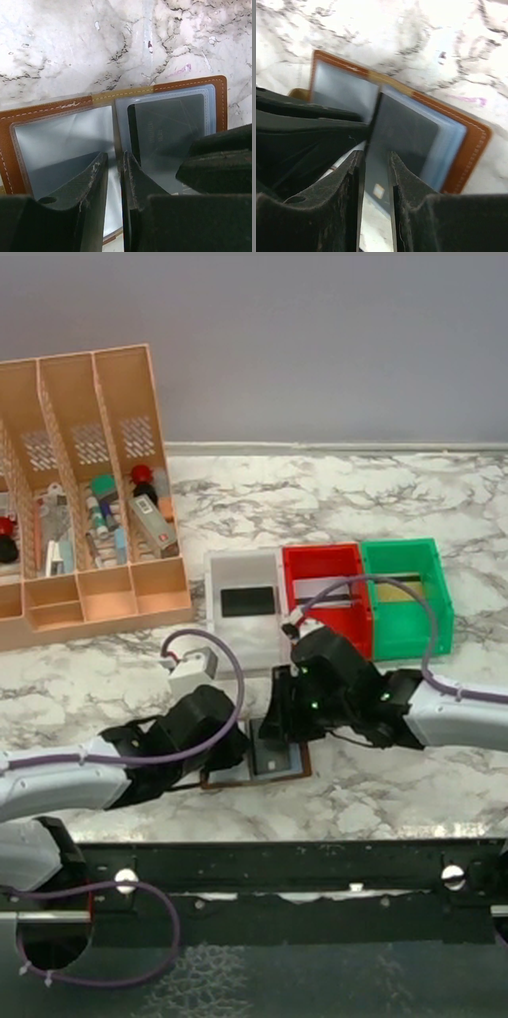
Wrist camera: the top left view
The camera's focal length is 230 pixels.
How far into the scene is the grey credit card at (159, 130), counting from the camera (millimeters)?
156 millimeters

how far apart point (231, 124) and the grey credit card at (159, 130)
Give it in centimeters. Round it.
10 centimeters

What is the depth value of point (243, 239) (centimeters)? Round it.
3 centimeters

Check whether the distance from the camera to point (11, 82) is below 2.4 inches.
no

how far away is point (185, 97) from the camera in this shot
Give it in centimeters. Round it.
16 centimeters

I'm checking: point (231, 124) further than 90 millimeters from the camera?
yes

